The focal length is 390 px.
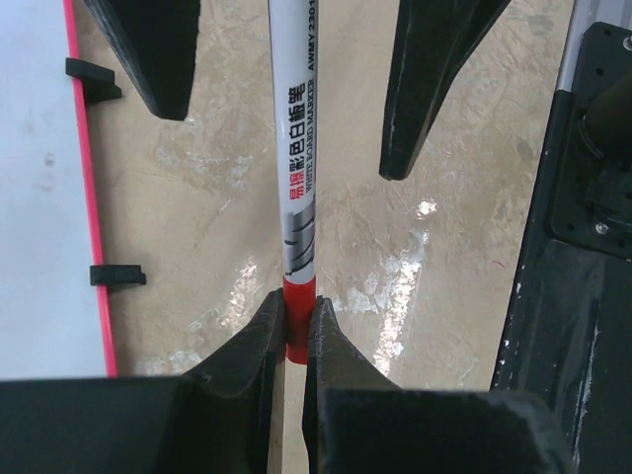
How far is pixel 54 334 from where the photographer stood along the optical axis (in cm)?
22.7

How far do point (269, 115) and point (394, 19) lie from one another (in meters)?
0.143

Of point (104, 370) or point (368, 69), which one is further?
point (368, 69)

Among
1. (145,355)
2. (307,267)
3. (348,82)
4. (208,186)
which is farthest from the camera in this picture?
(348,82)

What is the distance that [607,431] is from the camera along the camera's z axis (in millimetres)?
266

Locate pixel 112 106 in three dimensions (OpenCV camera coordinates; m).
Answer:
(-0.167, -0.106, 0.302)

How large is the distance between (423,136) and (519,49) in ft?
1.048

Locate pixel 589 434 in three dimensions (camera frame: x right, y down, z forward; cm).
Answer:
(18.5, 13.5, 26.5)

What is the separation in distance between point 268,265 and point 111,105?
0.591 feet

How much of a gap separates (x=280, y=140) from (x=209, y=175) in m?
0.214

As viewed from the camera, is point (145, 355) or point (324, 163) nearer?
point (145, 355)

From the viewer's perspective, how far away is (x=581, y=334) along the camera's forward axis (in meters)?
0.280

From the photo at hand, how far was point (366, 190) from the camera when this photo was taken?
0.300 meters

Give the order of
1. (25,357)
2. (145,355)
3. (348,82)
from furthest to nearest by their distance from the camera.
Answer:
(348,82), (145,355), (25,357)

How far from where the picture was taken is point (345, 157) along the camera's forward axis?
0.304 m

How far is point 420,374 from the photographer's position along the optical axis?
0.273 meters

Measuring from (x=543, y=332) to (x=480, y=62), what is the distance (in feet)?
0.746

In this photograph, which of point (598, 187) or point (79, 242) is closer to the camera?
point (79, 242)

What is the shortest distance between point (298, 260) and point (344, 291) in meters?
0.169

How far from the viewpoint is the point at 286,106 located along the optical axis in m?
0.091

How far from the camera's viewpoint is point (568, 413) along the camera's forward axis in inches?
10.55

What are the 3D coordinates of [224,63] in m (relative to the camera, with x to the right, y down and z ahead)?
(-0.081, -0.146, 0.316)

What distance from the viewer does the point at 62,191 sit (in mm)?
250
